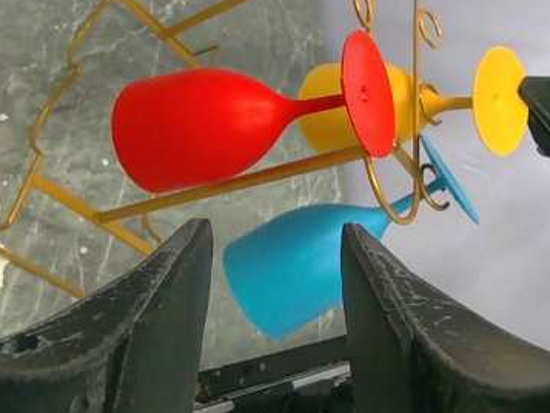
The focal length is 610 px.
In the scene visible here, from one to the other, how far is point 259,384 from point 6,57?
1.534 ft

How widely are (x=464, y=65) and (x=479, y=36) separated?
50 mm

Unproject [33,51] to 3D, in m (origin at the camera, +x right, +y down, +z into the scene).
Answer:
(-0.234, -0.150, 0.571)

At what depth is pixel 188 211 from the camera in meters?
0.696

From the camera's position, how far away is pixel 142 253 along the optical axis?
590 millimetres

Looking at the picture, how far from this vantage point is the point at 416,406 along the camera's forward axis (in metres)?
0.077

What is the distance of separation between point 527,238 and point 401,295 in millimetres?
844

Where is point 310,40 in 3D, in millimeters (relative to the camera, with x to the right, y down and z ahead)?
(60, -281, 1003)

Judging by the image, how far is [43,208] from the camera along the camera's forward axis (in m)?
0.553

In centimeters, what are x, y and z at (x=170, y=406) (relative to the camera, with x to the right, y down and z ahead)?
(-1.8, 3.4, 10.7)

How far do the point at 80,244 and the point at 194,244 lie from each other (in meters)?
0.475

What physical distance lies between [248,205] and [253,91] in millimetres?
420

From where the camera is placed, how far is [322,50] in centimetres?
102.9

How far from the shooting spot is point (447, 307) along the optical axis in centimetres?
9.5

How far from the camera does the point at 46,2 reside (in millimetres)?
595

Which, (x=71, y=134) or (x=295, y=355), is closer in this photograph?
(x=71, y=134)

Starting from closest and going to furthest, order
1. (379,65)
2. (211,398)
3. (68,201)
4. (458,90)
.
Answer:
(379,65) < (68,201) < (211,398) < (458,90)

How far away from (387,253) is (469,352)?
5.1 centimetres

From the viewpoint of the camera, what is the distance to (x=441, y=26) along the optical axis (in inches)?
37.65

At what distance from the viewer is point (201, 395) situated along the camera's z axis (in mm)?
678

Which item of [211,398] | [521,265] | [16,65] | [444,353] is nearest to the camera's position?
[444,353]

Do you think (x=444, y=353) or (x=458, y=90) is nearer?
(x=444, y=353)

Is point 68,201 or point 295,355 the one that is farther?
point 295,355
